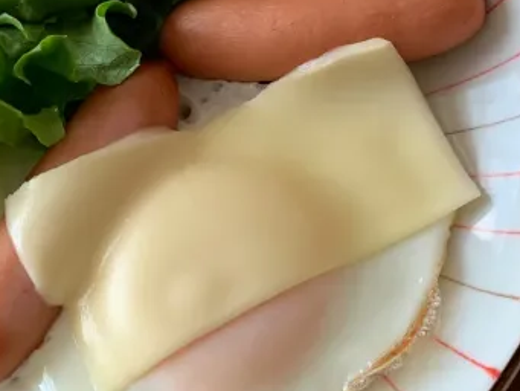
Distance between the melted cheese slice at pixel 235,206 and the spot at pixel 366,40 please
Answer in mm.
Best guess: 50 millimeters.

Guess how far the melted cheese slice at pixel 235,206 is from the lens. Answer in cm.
Its depth is about 33.8 centimeters.

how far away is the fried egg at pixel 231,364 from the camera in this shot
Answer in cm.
32.8 centimeters or so.

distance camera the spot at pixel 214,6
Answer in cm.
It's roughly 36.5 centimeters from the lens.

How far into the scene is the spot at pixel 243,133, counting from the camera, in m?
About 0.353 meters from the camera.

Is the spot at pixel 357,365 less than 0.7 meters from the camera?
yes

